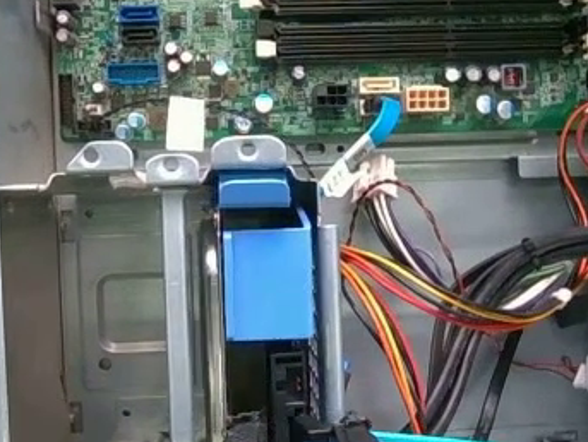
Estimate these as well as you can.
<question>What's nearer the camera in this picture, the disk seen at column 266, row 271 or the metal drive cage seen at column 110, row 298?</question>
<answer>The disk.</answer>
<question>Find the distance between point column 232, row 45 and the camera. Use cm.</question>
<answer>29.8 centimeters.</answer>
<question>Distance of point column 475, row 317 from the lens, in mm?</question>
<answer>253 millimeters.</answer>
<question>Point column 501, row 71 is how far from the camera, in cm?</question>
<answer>30.5 centimeters.</answer>
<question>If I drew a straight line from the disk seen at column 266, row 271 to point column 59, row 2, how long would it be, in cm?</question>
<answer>18.4 centimeters.</answer>
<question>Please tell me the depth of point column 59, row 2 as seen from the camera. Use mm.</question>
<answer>280 millimeters.</answer>
